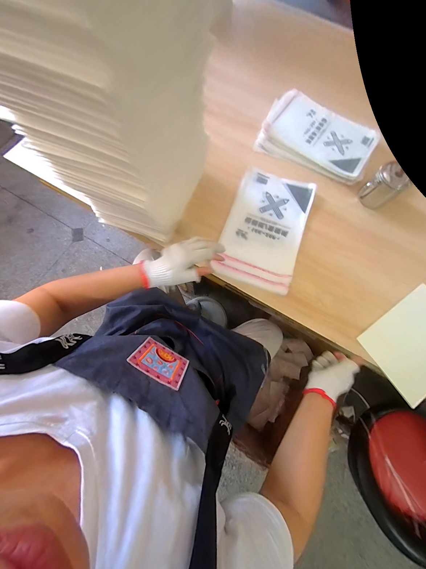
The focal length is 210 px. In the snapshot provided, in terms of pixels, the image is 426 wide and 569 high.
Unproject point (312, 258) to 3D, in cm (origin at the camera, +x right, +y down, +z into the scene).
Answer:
(27.4, -7.2, 56.8)

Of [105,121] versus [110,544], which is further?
[105,121]

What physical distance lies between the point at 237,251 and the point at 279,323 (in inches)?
28.59

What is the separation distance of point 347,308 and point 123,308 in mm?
586

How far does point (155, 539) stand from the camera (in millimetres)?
145

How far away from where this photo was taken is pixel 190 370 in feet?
1.09

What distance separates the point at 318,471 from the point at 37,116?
0.63 metres

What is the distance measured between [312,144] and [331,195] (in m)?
0.17

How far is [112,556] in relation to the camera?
12.7 cm

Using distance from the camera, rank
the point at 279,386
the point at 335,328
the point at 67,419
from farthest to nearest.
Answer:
the point at 279,386 > the point at 335,328 > the point at 67,419

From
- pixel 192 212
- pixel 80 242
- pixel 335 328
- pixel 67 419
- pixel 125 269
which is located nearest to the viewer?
pixel 67 419

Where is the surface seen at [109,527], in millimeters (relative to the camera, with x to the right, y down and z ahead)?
(-68, 160, 136)

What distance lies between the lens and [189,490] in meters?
0.19

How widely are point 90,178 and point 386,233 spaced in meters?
0.77

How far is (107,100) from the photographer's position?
0.19m

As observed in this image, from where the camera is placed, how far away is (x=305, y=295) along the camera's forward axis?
21.09 inches

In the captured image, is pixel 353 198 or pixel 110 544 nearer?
pixel 110 544

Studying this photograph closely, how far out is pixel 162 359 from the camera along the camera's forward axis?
32.0 centimetres

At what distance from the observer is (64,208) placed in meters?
1.46

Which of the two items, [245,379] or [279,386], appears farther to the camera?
[279,386]

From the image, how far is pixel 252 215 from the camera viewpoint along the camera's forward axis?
58.4cm

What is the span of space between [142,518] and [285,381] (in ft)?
3.77

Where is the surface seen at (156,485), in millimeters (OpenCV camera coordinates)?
(-47, 166, 171)
